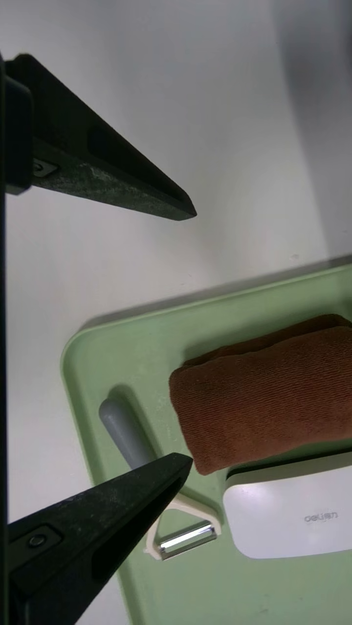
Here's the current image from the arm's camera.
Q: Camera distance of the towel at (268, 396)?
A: ~19.3 centimeters
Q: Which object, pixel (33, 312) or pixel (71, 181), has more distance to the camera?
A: pixel (33, 312)
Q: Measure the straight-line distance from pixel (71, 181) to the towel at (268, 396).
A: ~16.3 centimeters
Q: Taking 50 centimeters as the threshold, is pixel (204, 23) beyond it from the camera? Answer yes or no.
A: no
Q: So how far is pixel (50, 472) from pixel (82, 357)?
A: ~11.3 centimeters
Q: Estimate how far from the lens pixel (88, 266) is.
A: ~25.9 centimeters
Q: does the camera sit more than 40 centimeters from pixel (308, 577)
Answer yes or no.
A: no
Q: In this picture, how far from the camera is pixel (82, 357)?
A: ~26.6 centimeters
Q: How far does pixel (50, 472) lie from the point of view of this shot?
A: ~28.1 centimeters
